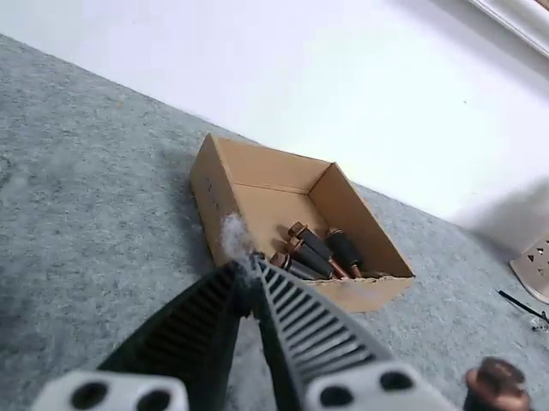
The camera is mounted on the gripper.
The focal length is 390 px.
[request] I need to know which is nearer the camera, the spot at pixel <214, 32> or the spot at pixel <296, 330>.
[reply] the spot at pixel <296, 330>
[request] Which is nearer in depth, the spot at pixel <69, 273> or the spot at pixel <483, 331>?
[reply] the spot at pixel <69, 273>
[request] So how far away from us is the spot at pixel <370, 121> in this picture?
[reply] ~47.5 centimeters
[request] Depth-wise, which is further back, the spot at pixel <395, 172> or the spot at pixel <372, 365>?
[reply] the spot at pixel <395, 172>
